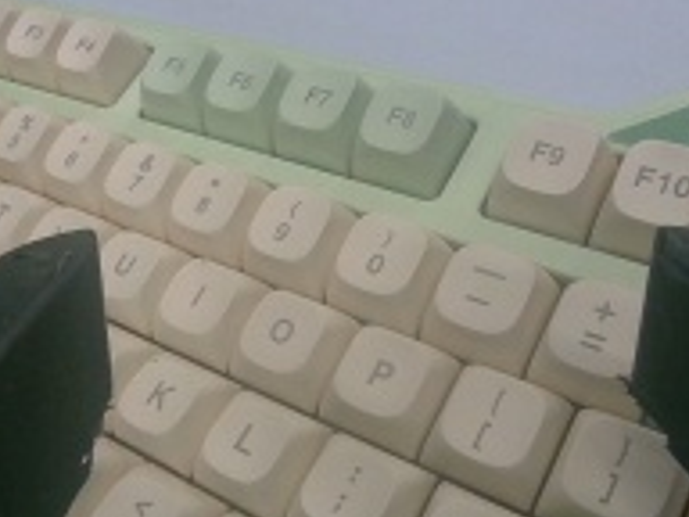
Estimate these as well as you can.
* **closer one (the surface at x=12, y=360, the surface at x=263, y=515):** The surface at x=12, y=360
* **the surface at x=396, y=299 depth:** 12.8 centimeters
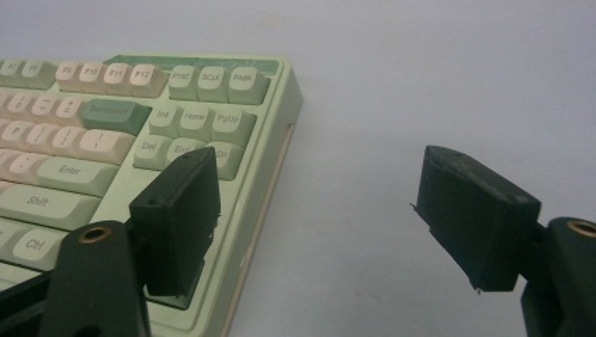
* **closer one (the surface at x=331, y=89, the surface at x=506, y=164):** The surface at x=506, y=164
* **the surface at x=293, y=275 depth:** 14.6 centimeters
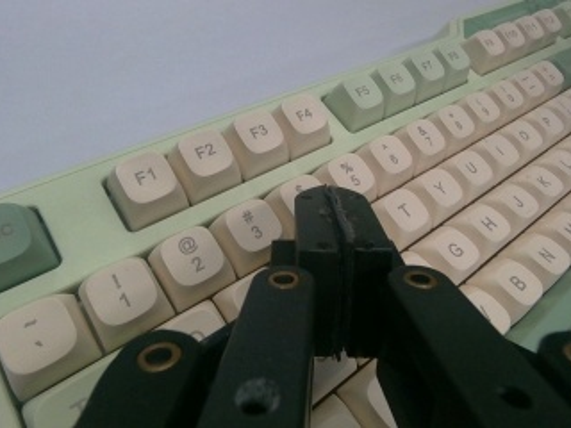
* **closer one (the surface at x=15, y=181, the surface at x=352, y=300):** The surface at x=352, y=300
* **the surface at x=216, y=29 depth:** 21.5 centimeters
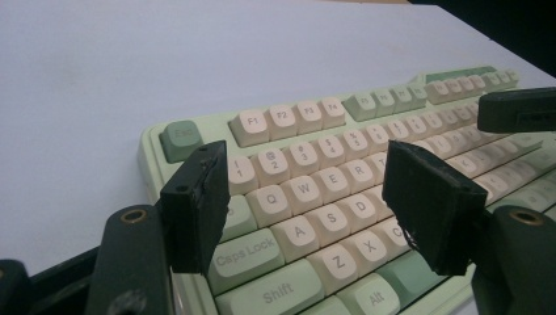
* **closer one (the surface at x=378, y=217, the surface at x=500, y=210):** The surface at x=500, y=210
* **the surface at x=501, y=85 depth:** 27.5 centimeters
